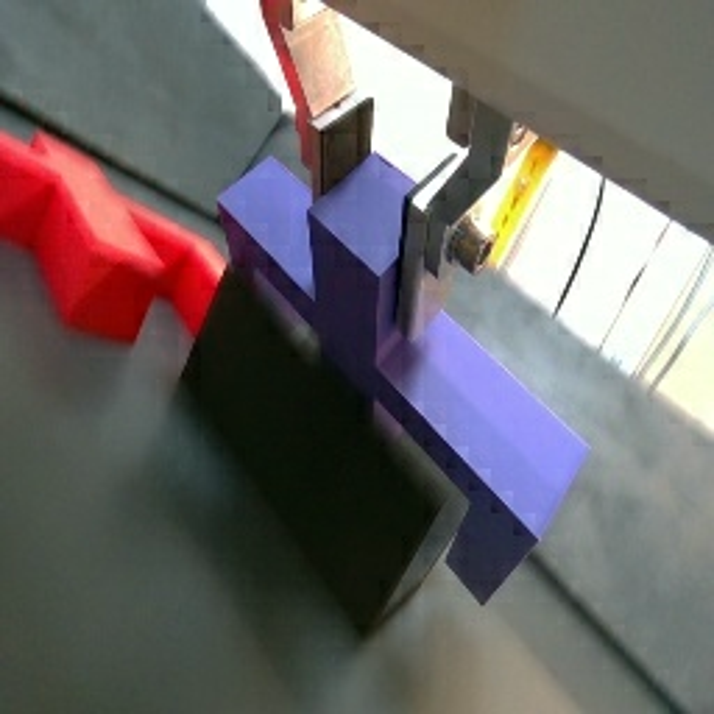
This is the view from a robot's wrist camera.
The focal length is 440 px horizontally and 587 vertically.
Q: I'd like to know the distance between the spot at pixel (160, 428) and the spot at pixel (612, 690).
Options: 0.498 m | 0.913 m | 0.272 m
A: 0.272 m
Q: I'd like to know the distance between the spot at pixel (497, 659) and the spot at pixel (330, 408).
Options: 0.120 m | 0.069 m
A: 0.120 m
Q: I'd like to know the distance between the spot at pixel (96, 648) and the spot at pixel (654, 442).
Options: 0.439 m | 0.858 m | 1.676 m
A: 0.439 m
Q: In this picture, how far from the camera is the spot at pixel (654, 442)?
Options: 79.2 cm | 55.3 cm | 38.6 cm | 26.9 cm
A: 38.6 cm
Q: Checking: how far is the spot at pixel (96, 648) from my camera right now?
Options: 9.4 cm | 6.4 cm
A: 9.4 cm
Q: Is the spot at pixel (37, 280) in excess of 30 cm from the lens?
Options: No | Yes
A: No
